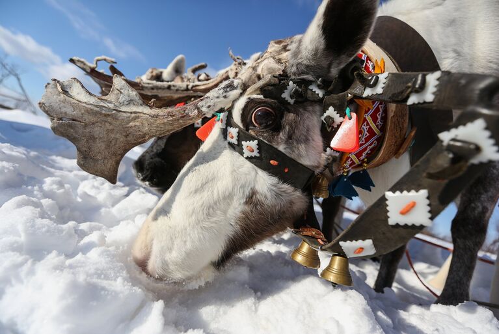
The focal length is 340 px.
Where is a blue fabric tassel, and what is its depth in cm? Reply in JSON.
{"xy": [343, 188], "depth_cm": 58.4}
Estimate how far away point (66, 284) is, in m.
0.356
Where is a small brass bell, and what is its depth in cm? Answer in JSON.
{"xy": [306, 256], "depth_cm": 50.2}
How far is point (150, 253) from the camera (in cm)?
47.8
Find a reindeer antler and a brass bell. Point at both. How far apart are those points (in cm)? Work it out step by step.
Reindeer antler: pixel (119, 120), depth ≈ 48.0 cm
Brass bell: pixel (337, 271), depth ≈ 44.1 cm
Offset across the image ≈ 36.2 cm
Depth offset = 48.0 - 44.1 = 3.9 cm
Straight-line distance = sqrt(offset across the image^2 + depth offset^2) = sqrt(36.2^2 + 3.9^2) = 36.4 cm
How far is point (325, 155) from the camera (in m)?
0.490
